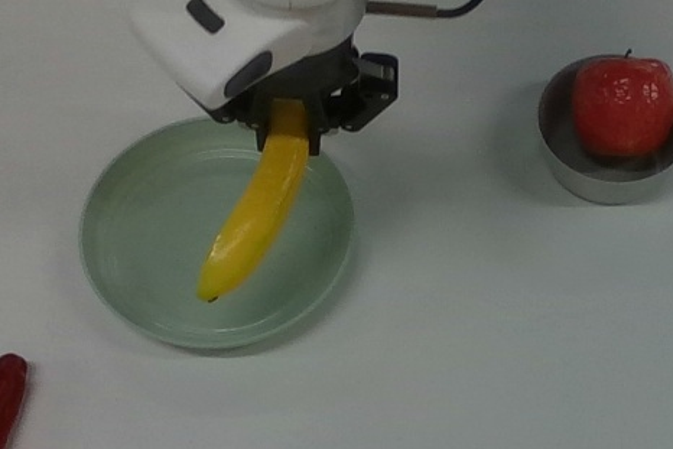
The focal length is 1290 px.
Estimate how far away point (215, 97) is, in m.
0.67
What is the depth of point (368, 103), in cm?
80.9
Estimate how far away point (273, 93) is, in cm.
74.6
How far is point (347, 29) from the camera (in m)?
0.70
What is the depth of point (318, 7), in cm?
65.5
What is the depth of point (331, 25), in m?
0.68
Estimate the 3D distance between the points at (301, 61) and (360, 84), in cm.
9.0
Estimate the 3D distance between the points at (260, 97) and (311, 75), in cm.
6.6
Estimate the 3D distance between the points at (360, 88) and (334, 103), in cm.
4.0
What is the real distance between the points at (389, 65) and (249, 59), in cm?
15.5
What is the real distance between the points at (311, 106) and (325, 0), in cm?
14.9
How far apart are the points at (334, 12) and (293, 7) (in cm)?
2.4
